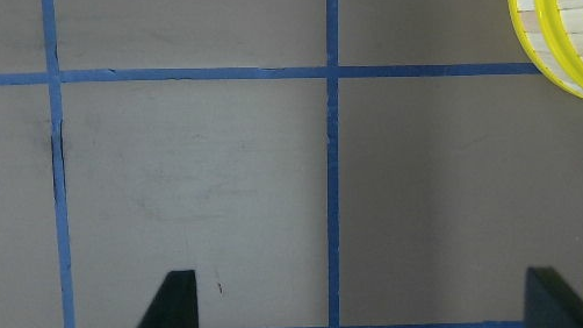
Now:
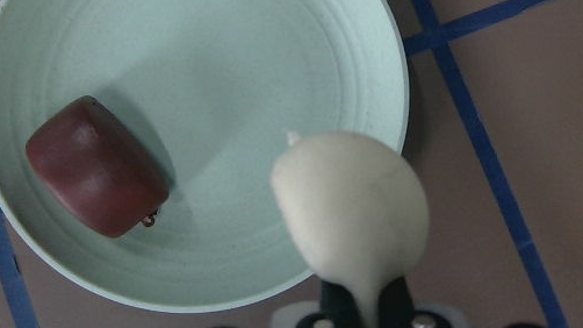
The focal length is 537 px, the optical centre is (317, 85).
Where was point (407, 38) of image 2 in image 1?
out of view
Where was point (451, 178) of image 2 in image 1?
out of view
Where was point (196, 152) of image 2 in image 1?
out of view
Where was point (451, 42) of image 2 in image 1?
out of view
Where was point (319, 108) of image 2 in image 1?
out of view
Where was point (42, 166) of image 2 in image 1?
out of view
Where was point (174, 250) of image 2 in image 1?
out of view
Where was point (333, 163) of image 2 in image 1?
out of view
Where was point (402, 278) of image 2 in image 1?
on the gripper
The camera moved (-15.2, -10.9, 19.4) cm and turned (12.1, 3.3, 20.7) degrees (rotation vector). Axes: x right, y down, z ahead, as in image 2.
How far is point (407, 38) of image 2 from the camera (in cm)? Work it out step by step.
Same point in image 1: out of view, so can't triangulate
Estimated depth ≈ 28.6 cm
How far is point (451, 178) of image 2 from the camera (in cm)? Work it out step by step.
Same point in image 1: out of view, so can't triangulate
Estimated depth ≈ 27.9 cm
